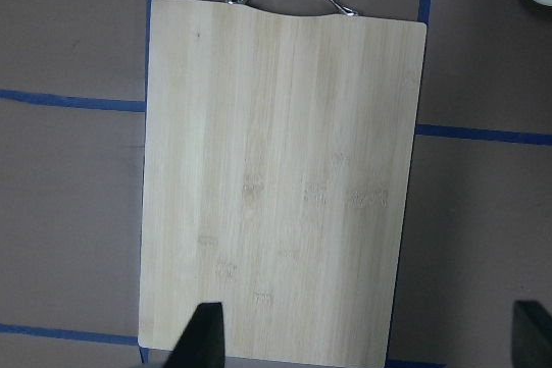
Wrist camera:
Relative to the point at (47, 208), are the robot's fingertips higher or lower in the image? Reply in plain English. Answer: The robot's fingertips are lower in the image.
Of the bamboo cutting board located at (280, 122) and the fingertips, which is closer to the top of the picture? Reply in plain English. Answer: The bamboo cutting board located at (280, 122) is nearer the top of the picture than the fingertips.
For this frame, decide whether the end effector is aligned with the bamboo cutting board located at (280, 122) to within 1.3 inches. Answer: no
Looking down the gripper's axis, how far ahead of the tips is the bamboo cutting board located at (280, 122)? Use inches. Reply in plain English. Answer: Something like 10.9 inches.
